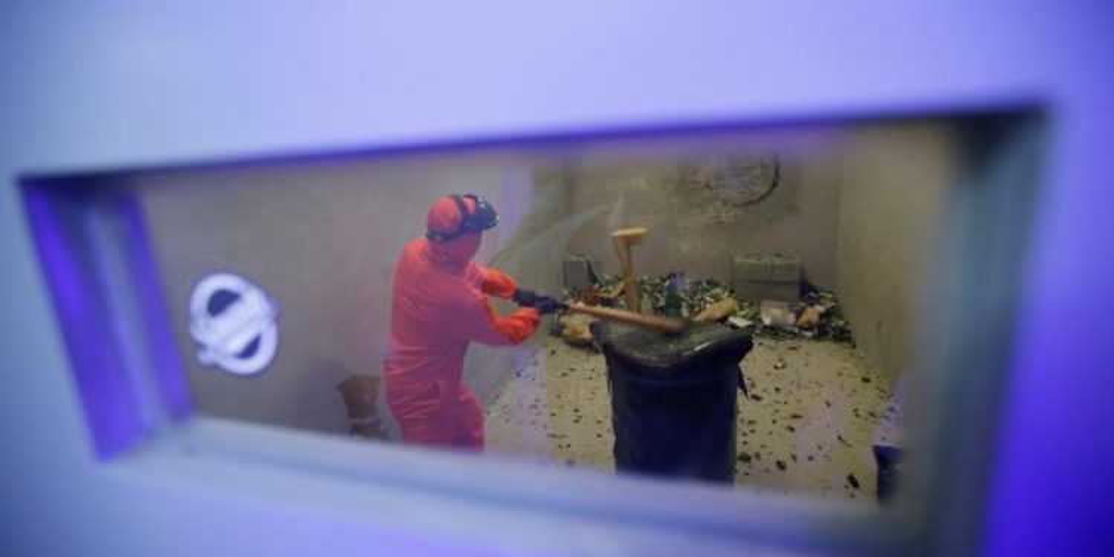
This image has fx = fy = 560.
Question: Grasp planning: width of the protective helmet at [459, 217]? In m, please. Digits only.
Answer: 0.19

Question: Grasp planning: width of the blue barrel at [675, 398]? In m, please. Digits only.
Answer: 0.59

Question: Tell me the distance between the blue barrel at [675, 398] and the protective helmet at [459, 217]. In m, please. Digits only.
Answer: 1.28

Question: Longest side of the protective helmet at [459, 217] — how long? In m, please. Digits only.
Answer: 0.32

